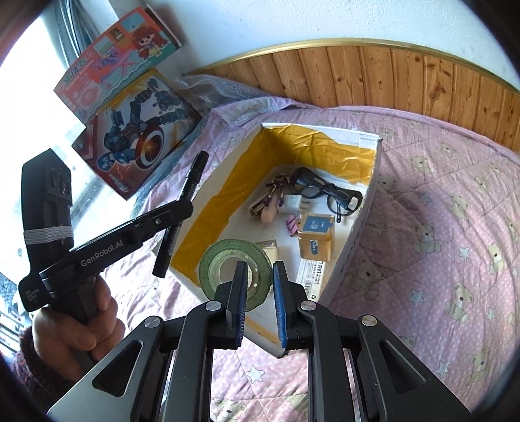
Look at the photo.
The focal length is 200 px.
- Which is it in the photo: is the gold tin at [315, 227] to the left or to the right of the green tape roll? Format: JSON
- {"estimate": "right"}
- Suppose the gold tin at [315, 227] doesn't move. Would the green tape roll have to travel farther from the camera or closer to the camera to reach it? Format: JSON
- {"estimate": "farther"}
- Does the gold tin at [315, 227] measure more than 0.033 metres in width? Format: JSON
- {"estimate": true}
